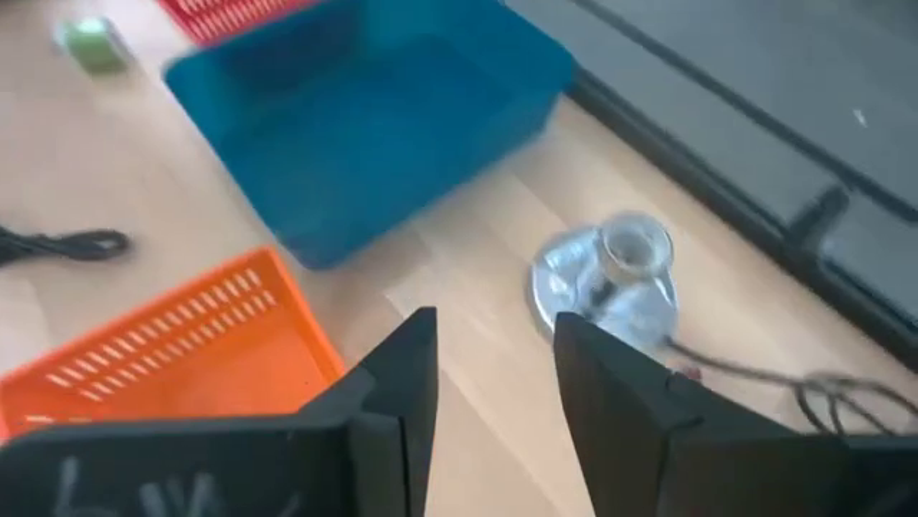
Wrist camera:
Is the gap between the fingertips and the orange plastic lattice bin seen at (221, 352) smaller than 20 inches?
Yes.
